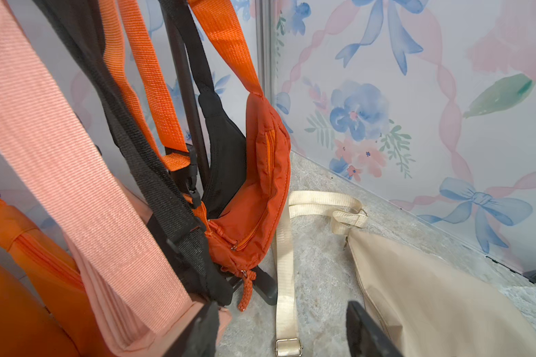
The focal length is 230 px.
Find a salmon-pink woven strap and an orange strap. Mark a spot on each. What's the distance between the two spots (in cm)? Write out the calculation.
Salmon-pink woven strap: at (13, 100), depth ≈ 11.9 cm
Orange strap: at (206, 0), depth ≈ 21.8 cm
Gap in the image plane ≈ 13.9 cm
Depth gap = 21.8 − 11.9 = 9.9 cm
Total distance = √(gap in the image plane² + depth gap²) = √(13.9² + 9.9²) = 17.1 cm
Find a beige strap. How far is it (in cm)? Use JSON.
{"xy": [336, 209], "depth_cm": 49.3}
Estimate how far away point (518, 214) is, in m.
0.434
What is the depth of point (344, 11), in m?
0.464
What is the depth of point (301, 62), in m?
0.588
